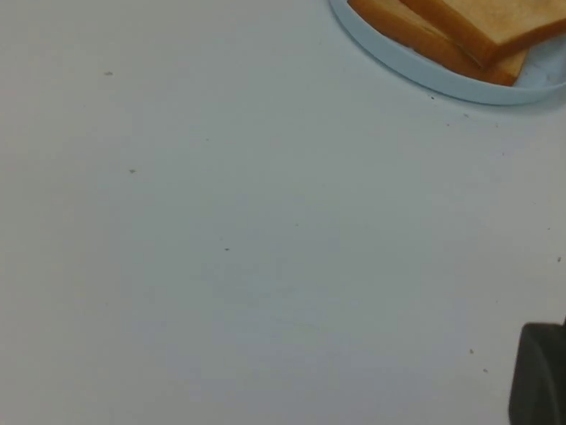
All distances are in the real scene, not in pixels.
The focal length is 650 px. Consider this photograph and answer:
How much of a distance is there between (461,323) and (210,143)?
14.1 cm

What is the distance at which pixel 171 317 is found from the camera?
242 mm

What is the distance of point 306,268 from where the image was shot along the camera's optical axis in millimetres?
275

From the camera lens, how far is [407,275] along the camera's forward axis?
0.287 m

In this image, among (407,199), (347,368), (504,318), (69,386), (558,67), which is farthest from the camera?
(558,67)

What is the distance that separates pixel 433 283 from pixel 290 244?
0.066 metres

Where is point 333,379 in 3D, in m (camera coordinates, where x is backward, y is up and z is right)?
(-0.242, -0.062, 0.019)

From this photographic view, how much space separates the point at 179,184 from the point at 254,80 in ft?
0.305

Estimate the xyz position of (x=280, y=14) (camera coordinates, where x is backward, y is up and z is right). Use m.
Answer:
(-0.404, 0.123, -0.002)

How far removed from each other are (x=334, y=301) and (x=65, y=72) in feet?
0.560

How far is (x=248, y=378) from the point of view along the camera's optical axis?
23.4 centimetres

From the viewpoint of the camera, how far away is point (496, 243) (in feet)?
1.037

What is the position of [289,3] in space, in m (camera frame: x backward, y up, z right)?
(-0.417, 0.134, 0.004)

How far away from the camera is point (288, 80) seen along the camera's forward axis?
36.2 centimetres

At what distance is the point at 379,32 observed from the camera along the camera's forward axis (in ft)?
1.342

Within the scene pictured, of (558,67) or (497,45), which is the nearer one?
(497,45)

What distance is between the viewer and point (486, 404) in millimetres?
252

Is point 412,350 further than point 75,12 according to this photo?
No

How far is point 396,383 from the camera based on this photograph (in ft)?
0.814

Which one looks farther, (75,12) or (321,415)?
(75,12)

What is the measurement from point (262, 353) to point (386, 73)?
0.701ft

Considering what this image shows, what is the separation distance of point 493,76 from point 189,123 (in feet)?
0.629

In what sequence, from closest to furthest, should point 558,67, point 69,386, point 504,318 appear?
point 69,386 < point 504,318 < point 558,67
